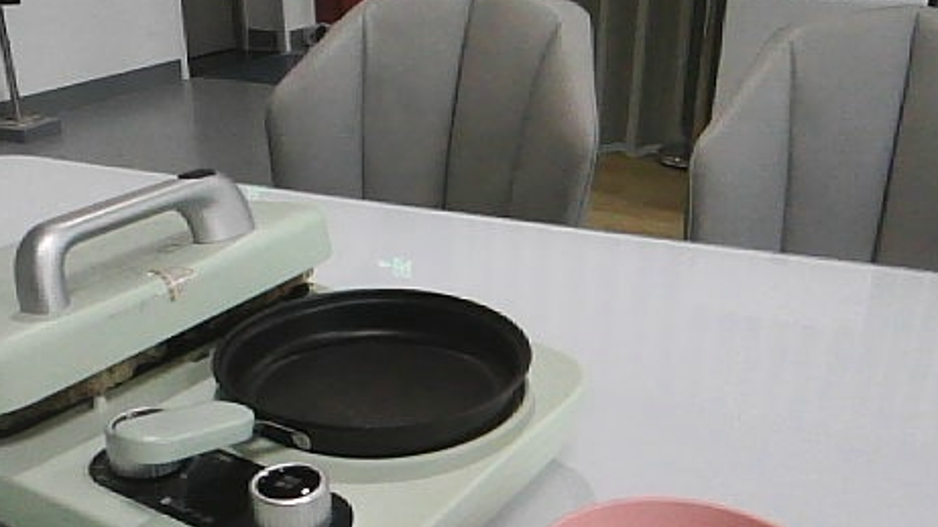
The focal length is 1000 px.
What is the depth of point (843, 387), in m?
0.66
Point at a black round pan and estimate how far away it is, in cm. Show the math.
Pixel: (373, 371)
Endpoints: (214, 373), (525, 373)
Size in pixels = 525 - 214 = 311 px
Real size ≈ 15.5 cm
Distance from the camera = focal length * real size / size in pixels = 1000 * 15.5 / 311 = 49.8 cm
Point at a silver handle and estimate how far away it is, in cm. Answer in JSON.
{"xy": [206, 198], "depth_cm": 53.8}
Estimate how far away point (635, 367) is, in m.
0.68
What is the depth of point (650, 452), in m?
0.58
